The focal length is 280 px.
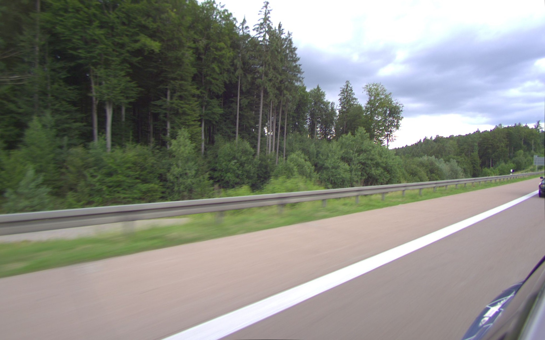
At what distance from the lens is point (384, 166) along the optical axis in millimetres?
66534

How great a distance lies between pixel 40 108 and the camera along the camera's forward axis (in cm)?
3320

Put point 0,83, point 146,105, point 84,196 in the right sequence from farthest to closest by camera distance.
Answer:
1. point 146,105
2. point 0,83
3. point 84,196

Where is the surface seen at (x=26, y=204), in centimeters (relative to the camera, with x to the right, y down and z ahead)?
(-2051, 312, 2386)

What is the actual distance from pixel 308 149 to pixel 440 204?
6415 cm

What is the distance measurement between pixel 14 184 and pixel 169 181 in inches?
581

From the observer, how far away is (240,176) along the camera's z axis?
148ft

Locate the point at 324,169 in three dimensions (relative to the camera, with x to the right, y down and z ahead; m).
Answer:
(11.12, 0.53, 56.00)

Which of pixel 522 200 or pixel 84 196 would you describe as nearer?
pixel 522 200

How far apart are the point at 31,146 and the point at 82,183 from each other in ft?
23.4

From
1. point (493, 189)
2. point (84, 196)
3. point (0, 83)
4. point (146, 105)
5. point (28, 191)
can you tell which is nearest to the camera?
point (493, 189)

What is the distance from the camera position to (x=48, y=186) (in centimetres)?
2896

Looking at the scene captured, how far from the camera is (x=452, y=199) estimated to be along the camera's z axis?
42.6ft

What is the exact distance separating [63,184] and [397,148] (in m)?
67.8

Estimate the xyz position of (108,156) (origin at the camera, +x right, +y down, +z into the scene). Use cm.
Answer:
(-1666, -101, 2917)

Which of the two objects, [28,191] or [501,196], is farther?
[28,191]

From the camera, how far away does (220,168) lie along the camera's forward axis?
4400cm

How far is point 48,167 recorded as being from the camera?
29.9 m

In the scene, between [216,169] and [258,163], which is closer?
[216,169]

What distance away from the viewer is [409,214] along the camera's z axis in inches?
345

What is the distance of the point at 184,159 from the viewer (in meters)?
36.9

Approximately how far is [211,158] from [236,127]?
15.9 meters

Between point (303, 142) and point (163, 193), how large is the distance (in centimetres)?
4576
